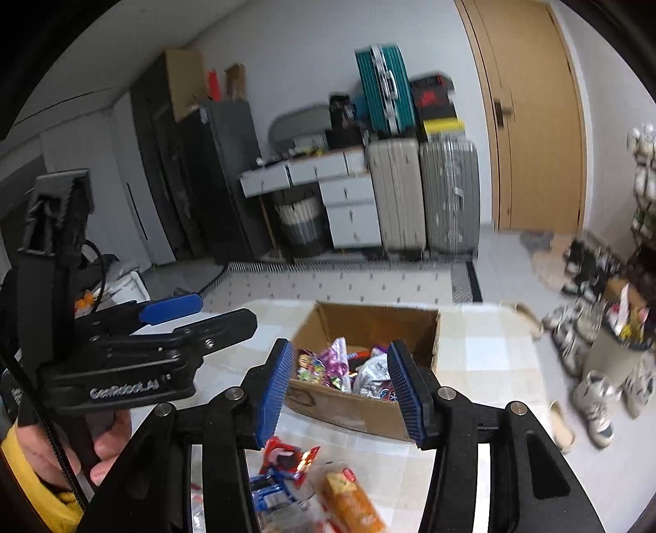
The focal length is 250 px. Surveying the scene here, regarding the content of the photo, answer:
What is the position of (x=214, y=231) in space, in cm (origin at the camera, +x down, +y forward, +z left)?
(-55.0, 243.1, 133.7)

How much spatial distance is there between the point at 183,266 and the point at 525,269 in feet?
12.091

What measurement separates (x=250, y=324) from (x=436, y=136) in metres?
1.823

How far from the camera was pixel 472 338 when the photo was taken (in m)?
0.458

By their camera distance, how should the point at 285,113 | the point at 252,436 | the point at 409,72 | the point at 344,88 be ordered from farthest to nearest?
1. the point at 285,113
2. the point at 344,88
3. the point at 409,72
4. the point at 252,436

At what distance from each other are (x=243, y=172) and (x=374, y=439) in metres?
2.495

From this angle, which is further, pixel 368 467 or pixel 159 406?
pixel 368 467

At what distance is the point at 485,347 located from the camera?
0.430 meters

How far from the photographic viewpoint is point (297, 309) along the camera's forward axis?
2.202 ft

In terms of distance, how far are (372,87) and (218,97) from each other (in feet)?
5.607

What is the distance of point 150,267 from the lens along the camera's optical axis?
3.174m

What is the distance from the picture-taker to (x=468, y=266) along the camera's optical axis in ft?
5.505

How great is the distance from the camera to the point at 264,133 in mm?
2229

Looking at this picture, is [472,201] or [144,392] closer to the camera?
[144,392]

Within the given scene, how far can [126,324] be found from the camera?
0.407ft

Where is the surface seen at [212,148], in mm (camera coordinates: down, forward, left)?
(-1239, 1866, 1168)

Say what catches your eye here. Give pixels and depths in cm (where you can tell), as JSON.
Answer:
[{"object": "open cardboard box", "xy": [361, 405], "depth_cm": 28.2}, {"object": "blue cookie pack", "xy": [270, 492], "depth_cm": 25.1}, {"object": "red cookie pack", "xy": [287, 454], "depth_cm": 30.1}, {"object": "orange cake pack", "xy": [352, 504]}]

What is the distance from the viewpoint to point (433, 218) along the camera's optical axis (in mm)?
1711
